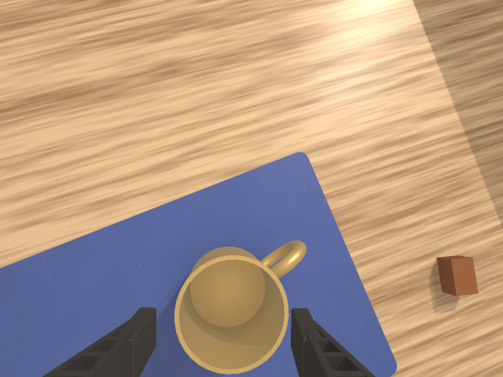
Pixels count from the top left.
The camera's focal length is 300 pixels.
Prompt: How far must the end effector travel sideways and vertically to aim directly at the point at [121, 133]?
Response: Correction is 11.2 cm left and 11.6 cm up.

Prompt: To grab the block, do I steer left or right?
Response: Right, I think.

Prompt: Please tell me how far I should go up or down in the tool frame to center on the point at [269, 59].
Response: Go 20.0 cm up.

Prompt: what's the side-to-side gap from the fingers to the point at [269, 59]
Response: It's 3.5 cm right.

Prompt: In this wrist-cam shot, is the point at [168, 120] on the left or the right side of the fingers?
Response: Pretty sure it's left.

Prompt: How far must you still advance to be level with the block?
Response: 15.1 cm.

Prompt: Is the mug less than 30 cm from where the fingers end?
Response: Yes.

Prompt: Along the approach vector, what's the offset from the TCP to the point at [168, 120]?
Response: Approx. 16.8 cm.

